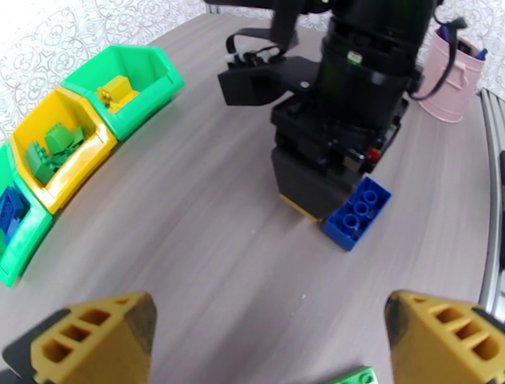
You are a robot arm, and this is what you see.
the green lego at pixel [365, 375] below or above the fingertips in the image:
below
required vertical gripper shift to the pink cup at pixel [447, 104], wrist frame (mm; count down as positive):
-50
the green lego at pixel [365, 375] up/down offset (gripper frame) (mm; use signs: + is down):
+98
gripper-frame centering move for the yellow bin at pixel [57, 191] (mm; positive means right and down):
[-231, +25]
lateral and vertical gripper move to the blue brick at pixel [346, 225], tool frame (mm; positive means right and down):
[+66, +42]
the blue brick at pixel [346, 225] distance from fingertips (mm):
135
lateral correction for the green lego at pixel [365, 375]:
right
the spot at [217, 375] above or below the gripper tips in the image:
below
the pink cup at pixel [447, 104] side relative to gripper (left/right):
right
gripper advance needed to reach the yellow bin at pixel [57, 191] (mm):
135
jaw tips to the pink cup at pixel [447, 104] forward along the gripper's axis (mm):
247
